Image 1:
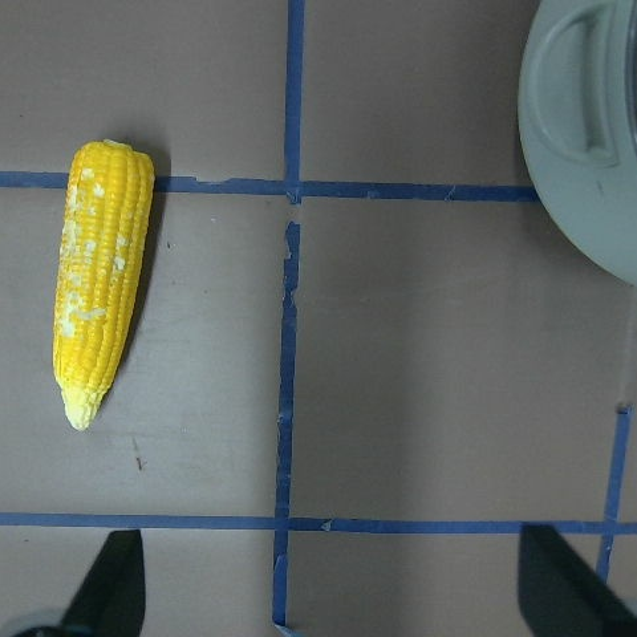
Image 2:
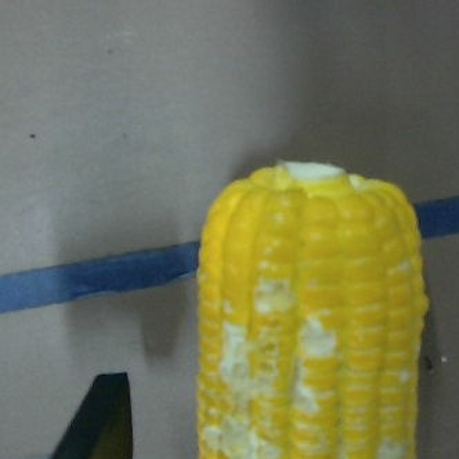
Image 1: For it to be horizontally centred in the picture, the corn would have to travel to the right.
